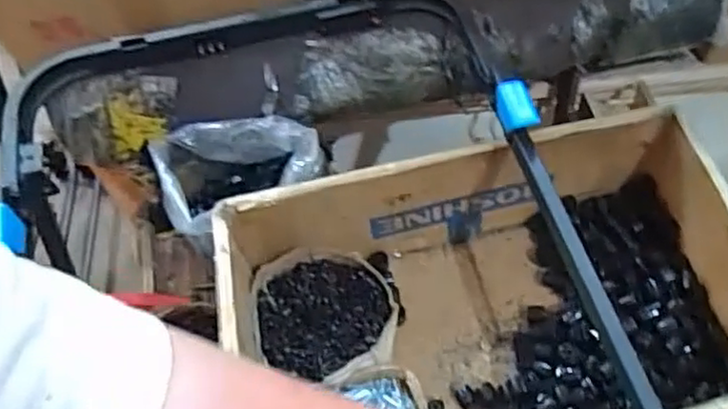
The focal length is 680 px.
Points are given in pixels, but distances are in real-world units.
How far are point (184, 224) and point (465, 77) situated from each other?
35.8cm

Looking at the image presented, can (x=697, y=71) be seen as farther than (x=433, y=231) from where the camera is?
Yes

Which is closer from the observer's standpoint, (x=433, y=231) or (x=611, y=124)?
(x=611, y=124)

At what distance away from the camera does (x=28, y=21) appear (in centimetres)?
87.0

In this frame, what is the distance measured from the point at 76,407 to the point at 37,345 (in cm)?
2.2

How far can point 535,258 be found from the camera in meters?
0.85

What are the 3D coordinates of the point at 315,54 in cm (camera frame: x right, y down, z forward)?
(-4.7, -17.3, 82.6)

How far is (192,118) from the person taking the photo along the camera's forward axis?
2.744ft

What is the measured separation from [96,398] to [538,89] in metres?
0.90

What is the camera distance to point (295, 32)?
827 mm

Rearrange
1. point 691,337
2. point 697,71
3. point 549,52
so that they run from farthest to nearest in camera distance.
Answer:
point 697,71
point 549,52
point 691,337

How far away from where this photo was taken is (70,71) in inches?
32.30

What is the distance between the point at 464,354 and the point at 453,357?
1.4 centimetres

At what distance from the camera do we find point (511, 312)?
0.81 metres

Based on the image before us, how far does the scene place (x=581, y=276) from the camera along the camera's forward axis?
59.0 centimetres

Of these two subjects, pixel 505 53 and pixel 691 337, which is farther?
pixel 505 53

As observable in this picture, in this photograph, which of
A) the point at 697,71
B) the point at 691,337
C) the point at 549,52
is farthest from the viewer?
the point at 697,71

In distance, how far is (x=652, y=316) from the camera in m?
0.72

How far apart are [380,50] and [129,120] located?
0.959 feet

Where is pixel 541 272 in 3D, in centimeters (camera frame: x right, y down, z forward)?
(22.5, 8.4, 82.4)

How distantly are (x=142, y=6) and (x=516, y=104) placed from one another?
0.46 m

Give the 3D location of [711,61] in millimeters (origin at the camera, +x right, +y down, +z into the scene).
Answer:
(548, -227, 997)

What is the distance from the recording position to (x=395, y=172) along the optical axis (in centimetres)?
73.2
